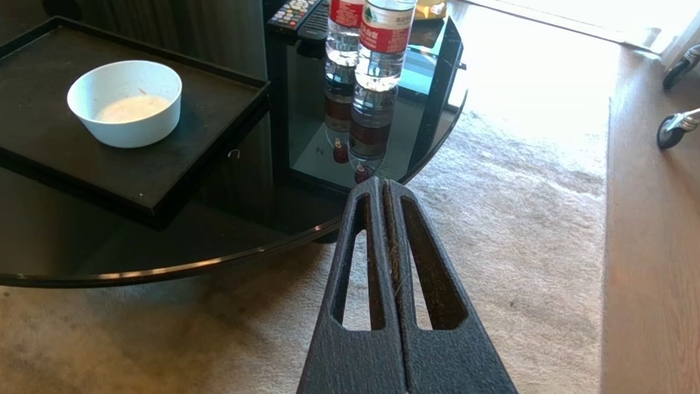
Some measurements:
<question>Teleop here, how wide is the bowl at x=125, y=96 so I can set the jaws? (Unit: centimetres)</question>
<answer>Looks like 12.0 centimetres.</answer>
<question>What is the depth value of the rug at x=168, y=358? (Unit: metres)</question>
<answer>Its depth is about 0.778 metres.</answer>
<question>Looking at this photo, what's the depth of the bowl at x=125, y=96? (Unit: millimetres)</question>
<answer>Roughly 542 millimetres from the viewpoint.</answer>
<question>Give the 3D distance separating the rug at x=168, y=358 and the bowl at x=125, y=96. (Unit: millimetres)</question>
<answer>That's roughly 470 millimetres.</answer>
